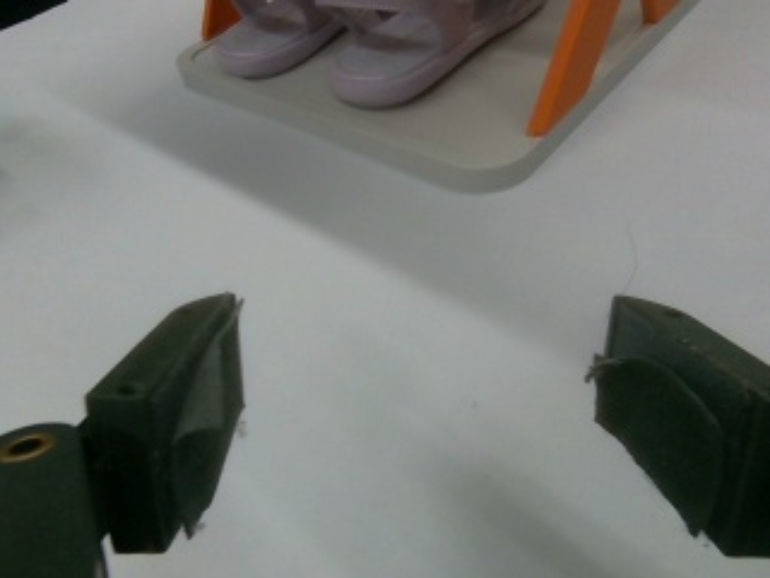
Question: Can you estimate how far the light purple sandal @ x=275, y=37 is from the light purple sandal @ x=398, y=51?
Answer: 3.0 inches

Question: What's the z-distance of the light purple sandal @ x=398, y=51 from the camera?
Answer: 10.1 inches

